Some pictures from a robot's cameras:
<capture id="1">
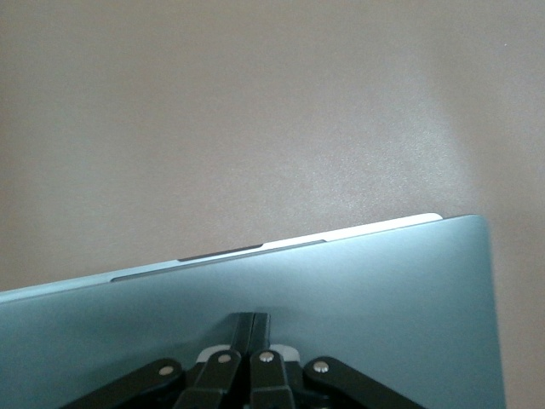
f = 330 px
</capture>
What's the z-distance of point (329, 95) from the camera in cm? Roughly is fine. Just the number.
23
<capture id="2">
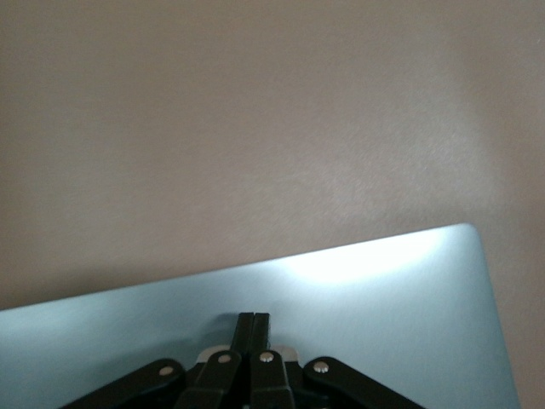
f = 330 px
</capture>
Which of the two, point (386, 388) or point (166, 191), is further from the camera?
point (166, 191)
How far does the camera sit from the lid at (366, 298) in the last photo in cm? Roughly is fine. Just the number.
20
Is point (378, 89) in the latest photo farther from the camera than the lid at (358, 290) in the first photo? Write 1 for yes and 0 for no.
1
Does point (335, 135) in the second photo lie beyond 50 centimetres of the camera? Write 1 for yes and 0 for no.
0
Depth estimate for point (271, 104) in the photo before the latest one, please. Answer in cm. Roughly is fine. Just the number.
23
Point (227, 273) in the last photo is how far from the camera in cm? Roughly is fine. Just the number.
19
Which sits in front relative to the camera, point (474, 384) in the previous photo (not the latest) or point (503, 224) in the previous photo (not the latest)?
point (474, 384) in the previous photo (not the latest)
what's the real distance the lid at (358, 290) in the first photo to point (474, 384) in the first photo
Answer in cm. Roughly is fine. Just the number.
9
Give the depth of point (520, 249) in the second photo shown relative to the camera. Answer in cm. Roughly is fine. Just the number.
21
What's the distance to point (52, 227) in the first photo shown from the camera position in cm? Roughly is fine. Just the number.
20
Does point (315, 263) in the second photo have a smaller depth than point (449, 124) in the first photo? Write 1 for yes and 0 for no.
1
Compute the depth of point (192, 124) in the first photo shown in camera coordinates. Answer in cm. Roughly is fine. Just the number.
22
